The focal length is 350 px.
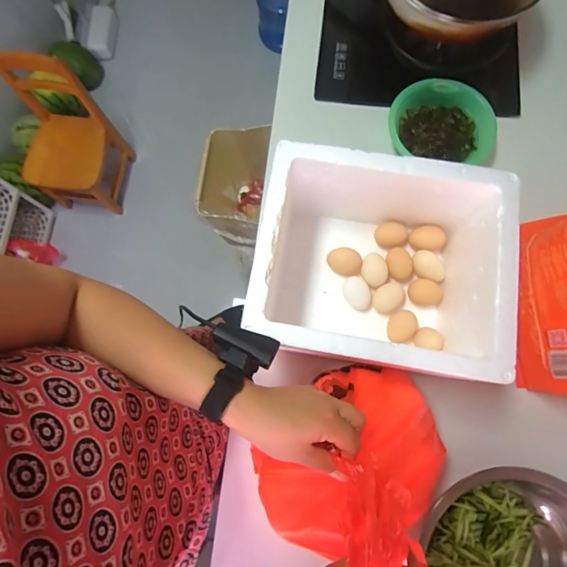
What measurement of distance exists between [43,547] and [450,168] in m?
0.541

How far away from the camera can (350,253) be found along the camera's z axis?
22.75 inches

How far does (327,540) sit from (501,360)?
0.902 ft

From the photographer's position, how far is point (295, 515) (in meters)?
0.413

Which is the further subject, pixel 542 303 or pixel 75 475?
pixel 542 303

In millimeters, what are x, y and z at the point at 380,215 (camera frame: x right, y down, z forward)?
(167, -117, 601)

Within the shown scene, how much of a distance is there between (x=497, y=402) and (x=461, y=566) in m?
0.257

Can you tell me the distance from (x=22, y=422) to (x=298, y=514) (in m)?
0.318

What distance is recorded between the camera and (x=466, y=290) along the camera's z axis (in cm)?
49.4

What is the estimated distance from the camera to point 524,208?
2.179 ft

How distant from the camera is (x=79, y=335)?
0.328 metres

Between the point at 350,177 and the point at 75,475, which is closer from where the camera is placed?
the point at 75,475

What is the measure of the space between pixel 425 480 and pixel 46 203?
1.828 metres

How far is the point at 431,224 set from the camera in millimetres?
581

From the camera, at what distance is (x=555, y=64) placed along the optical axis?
695 millimetres

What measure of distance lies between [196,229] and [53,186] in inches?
23.33

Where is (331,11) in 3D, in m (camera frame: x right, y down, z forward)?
(0.144, -0.805, 1.029)

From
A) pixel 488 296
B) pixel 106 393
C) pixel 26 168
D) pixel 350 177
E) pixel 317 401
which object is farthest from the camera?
pixel 26 168

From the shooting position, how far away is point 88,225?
5.482 feet

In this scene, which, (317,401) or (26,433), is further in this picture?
(317,401)

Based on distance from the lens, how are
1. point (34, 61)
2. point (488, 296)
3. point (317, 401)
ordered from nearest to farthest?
1. point (317, 401)
2. point (488, 296)
3. point (34, 61)

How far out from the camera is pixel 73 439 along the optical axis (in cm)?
25.8

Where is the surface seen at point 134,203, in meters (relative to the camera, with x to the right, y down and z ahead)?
(-0.720, -0.387, 1.683)
